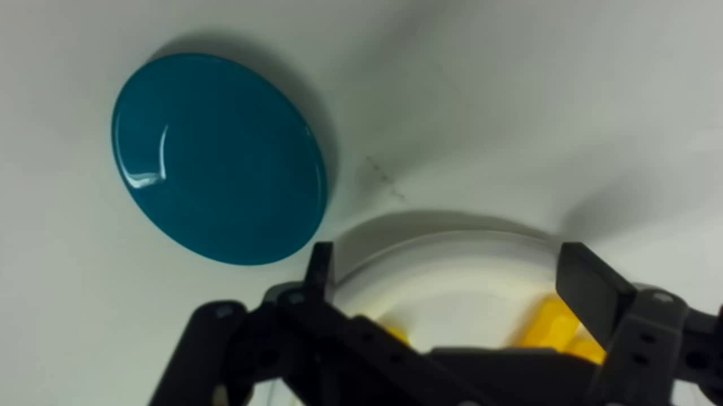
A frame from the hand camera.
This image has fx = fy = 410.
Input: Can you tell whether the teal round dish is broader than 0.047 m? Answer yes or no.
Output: Yes
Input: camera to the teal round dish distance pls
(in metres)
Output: About 0.181 m
